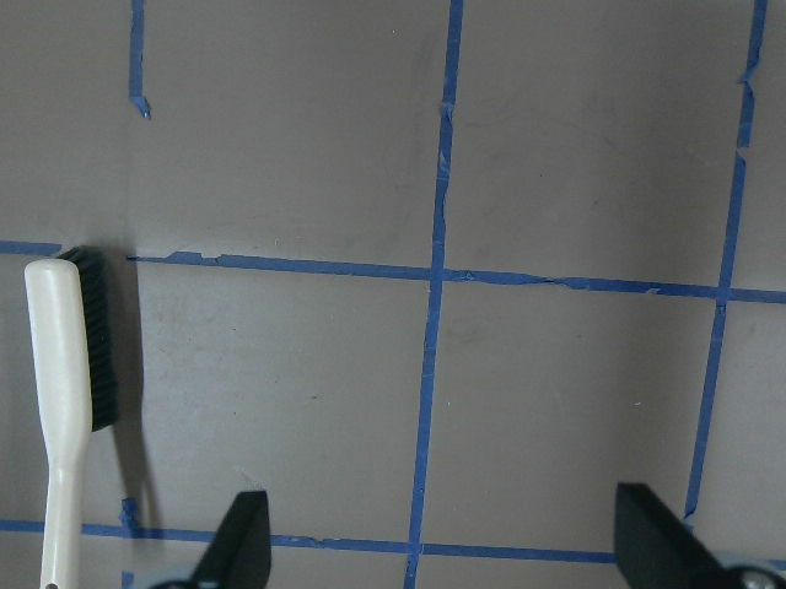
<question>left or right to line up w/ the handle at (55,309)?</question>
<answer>Left.</answer>
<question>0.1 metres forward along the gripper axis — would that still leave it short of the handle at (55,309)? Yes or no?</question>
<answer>Yes.</answer>
